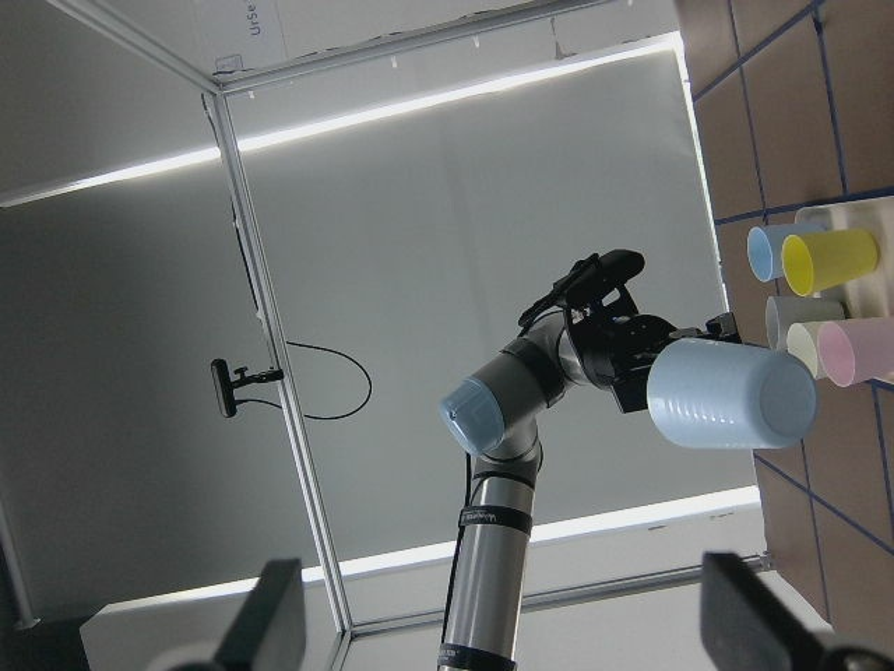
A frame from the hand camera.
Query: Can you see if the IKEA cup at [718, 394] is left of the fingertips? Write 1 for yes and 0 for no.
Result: 0
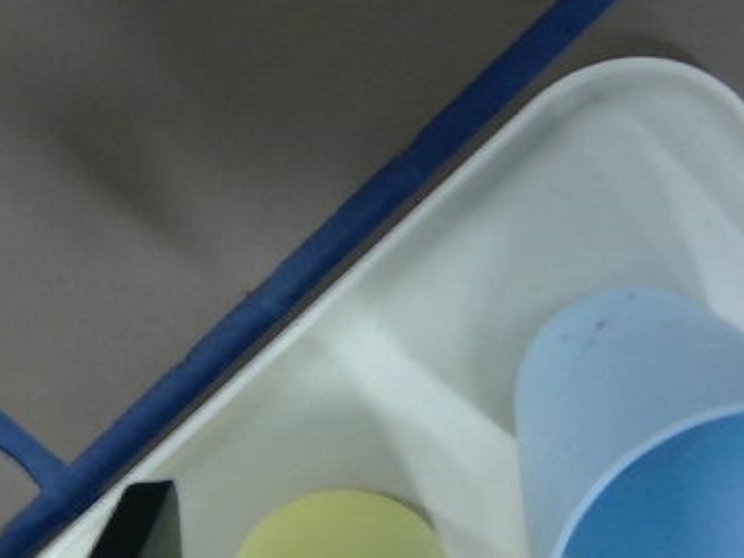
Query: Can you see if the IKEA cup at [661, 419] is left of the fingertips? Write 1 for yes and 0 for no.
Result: 0
